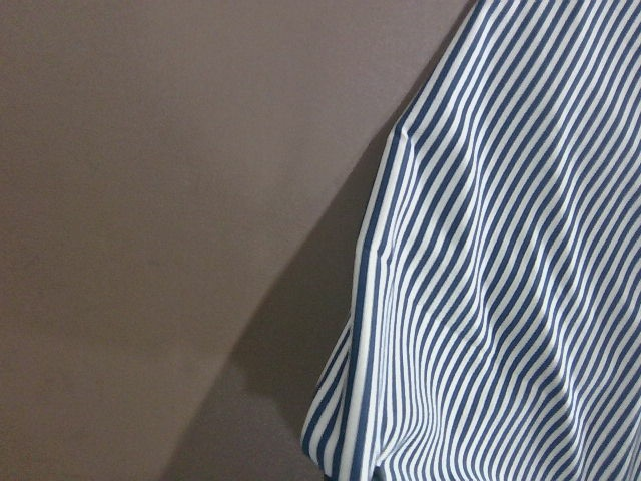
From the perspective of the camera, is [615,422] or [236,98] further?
[615,422]

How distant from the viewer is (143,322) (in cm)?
18.6

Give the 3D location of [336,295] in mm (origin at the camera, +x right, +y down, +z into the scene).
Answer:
(7, 23, 205)

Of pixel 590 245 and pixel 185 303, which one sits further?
pixel 590 245

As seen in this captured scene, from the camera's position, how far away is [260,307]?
19.7 centimetres

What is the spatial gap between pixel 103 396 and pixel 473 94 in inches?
8.10

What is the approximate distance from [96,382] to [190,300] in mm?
48

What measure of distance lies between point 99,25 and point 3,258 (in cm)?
9.5

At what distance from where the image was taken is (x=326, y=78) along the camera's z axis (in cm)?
19.9

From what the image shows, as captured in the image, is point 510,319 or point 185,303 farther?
point 510,319

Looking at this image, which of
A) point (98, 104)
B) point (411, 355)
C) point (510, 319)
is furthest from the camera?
point (510, 319)

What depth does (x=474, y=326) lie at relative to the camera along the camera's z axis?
0.731ft

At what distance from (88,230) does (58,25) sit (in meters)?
0.078

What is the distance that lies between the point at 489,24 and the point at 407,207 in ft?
0.313

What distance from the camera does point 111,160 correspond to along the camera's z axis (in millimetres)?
180

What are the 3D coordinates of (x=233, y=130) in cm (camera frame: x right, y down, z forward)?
(-3.6, -4.6, 19.1)

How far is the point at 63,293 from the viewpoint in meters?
0.178

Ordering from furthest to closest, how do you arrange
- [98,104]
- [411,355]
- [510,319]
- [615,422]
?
[615,422]
[510,319]
[411,355]
[98,104]

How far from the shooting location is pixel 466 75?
21.5cm

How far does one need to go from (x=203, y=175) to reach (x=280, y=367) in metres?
0.087

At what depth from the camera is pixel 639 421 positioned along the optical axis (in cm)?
25.5

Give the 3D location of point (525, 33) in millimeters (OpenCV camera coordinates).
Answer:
(98, -101, 223)

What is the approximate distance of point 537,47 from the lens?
8.86 inches
